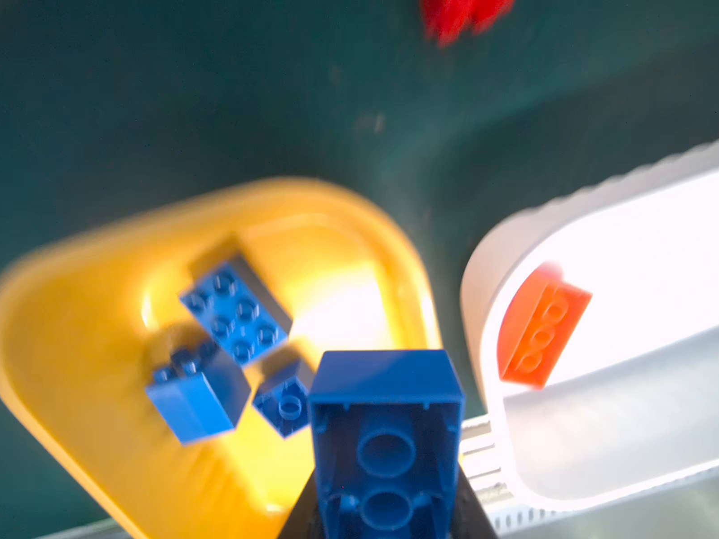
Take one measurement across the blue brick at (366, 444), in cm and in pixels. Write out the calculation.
Actual span ~ 3.3 cm
Opposite edges: (313, 444), (458, 444)
Span in the image = 458 - 313 = 145 px
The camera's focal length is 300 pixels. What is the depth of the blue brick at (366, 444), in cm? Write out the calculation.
Distance = focal length * actual span / span in the image = 300 * 3.3 / 145 = 6.8 cm
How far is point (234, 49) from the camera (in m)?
0.130
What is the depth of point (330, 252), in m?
0.163
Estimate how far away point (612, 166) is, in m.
0.166
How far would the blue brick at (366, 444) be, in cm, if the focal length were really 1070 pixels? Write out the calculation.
Distance = focal length * actual span / span in the image = 1070 * 3.3 / 145 = 24.4 cm
